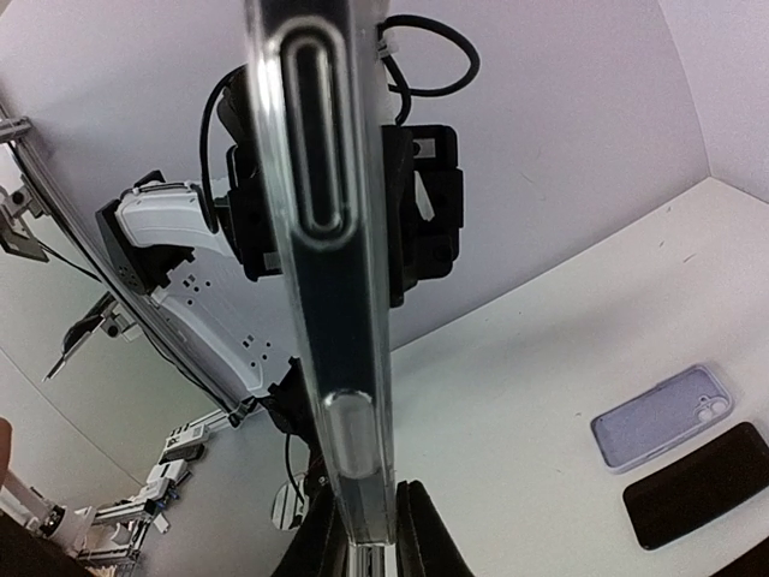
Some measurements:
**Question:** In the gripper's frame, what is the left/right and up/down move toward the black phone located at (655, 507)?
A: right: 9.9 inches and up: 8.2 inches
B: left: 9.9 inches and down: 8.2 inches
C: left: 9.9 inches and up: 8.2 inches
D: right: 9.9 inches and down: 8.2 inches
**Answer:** D: right: 9.9 inches and down: 8.2 inches

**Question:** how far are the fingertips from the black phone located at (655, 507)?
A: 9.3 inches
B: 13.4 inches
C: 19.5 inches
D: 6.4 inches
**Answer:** B: 13.4 inches

